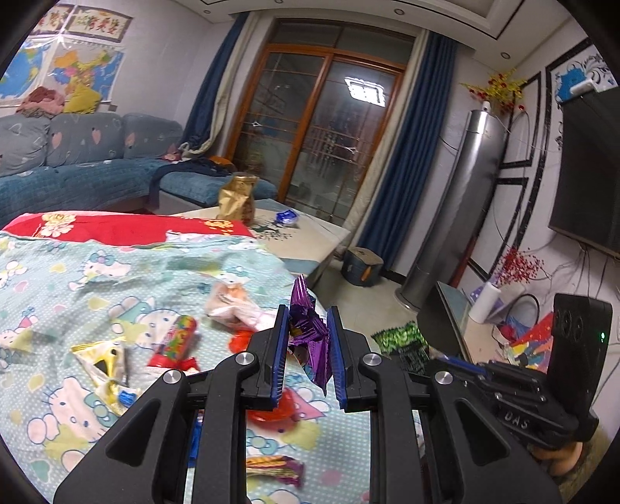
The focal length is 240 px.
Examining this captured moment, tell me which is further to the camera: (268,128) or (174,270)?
(268,128)

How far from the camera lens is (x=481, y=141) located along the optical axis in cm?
131.3

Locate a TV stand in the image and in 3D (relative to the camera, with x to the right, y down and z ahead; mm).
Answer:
(457, 310), at (728, 271, 975)

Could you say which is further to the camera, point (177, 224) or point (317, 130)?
point (317, 130)

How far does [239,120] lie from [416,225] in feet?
7.423

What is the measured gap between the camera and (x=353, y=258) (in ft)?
6.181

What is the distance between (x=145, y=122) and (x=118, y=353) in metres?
2.908

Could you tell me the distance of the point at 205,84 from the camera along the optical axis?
2.022 meters

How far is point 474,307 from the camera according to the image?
0.939m

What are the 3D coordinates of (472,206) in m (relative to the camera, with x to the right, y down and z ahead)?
(1.286, -0.376, 1.519)

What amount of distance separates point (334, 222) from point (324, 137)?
3.081 feet

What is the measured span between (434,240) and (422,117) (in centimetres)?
108.1

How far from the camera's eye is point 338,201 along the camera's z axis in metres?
2.471

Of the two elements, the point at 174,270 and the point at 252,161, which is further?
the point at 252,161

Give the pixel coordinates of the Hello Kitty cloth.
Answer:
(58, 279)

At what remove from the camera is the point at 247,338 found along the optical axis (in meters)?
0.282

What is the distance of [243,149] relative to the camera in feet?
8.464

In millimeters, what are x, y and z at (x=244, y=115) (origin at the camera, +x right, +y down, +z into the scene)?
(-759, -1642, 2397)

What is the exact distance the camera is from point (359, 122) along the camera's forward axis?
2166mm

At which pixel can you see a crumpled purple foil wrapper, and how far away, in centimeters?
(305,333), 11.5 centimeters
